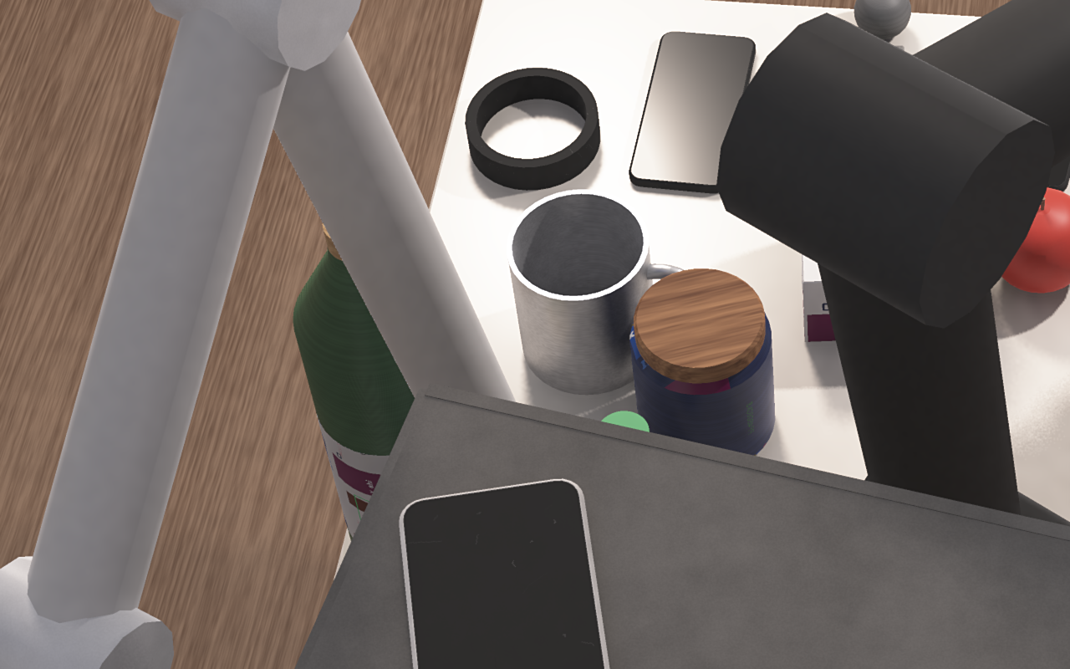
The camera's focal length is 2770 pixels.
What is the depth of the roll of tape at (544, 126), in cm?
189.5
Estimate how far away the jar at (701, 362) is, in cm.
166.2
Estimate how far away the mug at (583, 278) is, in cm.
180.9
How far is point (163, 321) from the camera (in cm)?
110.8
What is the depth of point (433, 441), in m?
1.155
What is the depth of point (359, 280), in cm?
129.6
